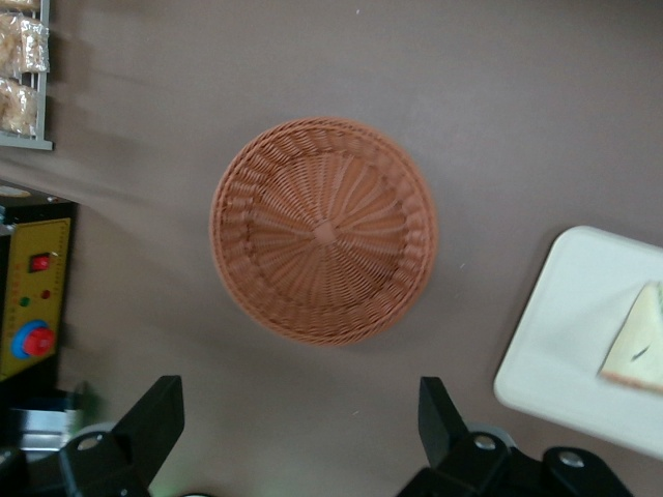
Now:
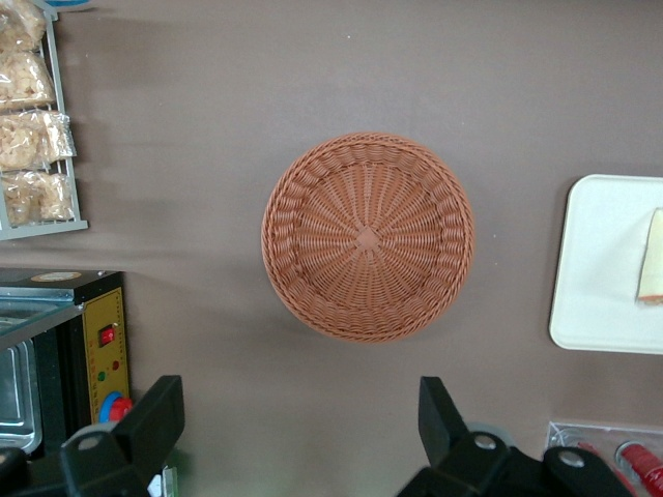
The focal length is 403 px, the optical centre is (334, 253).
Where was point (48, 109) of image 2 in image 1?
[31, 16]
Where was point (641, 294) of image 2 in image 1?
[605, 369]
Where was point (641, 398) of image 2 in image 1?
hidden
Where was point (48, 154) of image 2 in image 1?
[20, 63]
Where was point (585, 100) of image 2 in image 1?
[600, 143]
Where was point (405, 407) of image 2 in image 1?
[326, 416]
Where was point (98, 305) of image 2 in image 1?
[35, 231]
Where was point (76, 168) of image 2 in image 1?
[50, 85]
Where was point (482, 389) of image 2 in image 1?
[409, 421]
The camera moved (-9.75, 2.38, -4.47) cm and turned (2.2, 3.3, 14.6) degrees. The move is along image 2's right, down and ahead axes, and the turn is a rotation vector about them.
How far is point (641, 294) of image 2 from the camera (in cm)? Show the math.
Match in image 1: (605, 369)
Lens distortion: small
Corrected for the turn = (605, 369) rotated by (-2.2, -3.3, -14.6) degrees = (596, 314)
Shift in x = 596 − 641 = -45 px
Pixels from centre = 596 − 334 = 262 px
Depth = (focal length × move right − pixels from centre × move ahead) / shift = (403 × (-9.75) − 262 × (-4.47)) / (-45) = (-3929.25 − (-1171.14)) / (-45) = -2758.11 / (-45) = 61.3 cm
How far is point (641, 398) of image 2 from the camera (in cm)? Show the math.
Match in image 1: hidden, so can't triangulate
Depth by eye ≈ 63.9 cm
